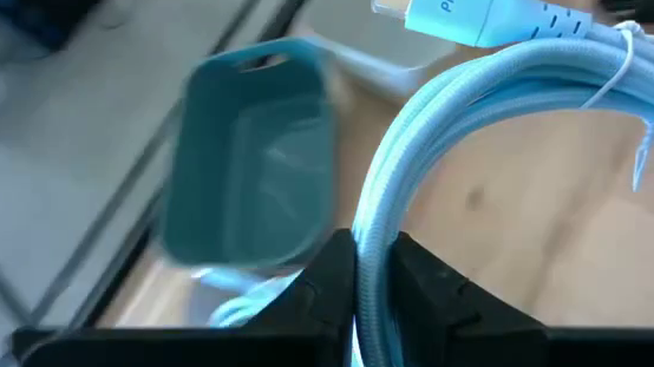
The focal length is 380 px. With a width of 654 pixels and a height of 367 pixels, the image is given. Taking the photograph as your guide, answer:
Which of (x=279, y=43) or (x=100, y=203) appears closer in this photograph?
(x=279, y=43)

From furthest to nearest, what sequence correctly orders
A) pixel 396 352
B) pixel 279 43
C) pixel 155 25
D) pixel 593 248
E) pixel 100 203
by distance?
pixel 155 25, pixel 100 203, pixel 279 43, pixel 593 248, pixel 396 352

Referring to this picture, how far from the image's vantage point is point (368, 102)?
1.284ft

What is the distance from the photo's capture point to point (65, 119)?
6.770ft

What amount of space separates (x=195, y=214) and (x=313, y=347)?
34.3 centimetres

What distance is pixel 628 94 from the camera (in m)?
0.098

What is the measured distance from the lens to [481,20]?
107mm

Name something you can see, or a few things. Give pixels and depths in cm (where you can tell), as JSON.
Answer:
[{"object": "teal bin", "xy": [250, 159], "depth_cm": 41.3}, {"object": "coiled light-blue USB cable", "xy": [510, 106]}]

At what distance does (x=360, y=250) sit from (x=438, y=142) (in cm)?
3.4

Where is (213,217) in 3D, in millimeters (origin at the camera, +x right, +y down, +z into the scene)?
(-112, 34, 379)

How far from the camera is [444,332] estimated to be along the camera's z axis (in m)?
0.062

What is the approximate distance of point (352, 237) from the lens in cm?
10.0

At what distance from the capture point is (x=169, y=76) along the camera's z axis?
190.6 cm

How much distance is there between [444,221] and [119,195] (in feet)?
5.758

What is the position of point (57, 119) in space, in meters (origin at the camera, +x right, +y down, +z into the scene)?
(-1.460, -0.345, 2.086)

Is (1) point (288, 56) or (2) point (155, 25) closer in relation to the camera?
(1) point (288, 56)

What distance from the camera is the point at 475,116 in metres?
0.099

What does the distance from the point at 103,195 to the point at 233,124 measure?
164.6 centimetres
